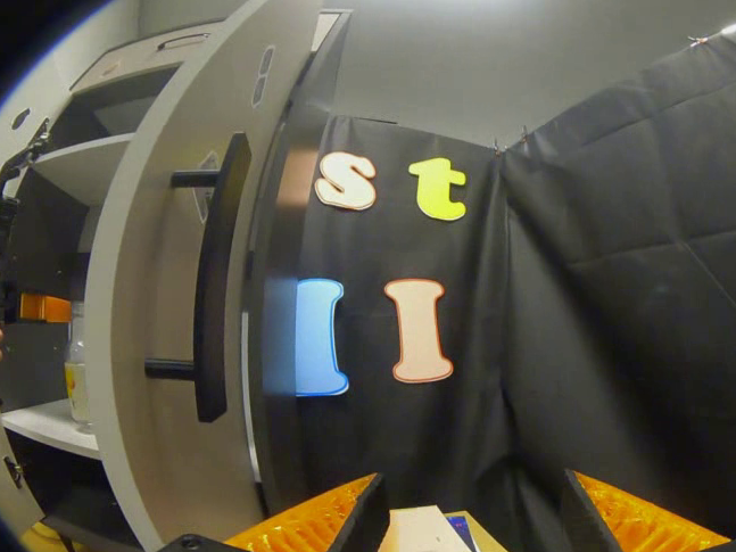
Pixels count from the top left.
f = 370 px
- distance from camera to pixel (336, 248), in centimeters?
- About 97.1cm.
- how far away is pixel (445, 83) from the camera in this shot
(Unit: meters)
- About 1.367m.
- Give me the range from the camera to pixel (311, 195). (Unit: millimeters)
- About 989mm.
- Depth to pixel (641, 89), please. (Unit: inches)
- About 24.4in.
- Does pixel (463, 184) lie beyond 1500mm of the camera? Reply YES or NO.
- NO.
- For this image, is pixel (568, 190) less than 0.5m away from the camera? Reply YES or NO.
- NO.
